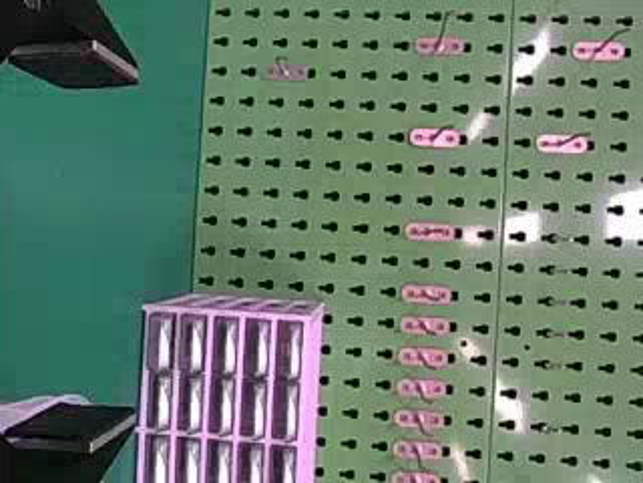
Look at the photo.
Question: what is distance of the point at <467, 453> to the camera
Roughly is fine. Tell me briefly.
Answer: Close to 0.69 m.

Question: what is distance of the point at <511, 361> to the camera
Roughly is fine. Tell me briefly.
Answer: Close to 0.70 m.

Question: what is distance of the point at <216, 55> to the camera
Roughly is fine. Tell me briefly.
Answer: Close to 0.73 m.

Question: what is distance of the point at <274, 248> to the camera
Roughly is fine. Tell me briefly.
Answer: Close to 0.71 m.

